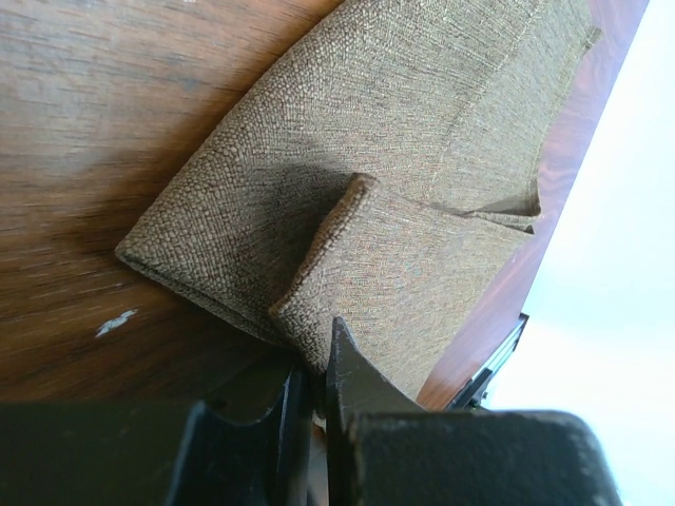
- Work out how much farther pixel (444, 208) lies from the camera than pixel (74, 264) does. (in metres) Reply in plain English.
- Roughly 0.134 meters farther from the camera.
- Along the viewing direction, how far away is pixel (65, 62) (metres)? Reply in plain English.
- 0.065 meters from the camera.
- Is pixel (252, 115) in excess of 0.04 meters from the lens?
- Yes.
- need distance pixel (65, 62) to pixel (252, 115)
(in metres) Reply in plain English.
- They're about 0.039 meters apart.
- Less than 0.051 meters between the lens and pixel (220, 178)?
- No.
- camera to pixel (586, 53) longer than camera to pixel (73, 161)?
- Yes.
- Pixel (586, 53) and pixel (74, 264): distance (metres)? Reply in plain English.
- They're about 0.408 meters apart.
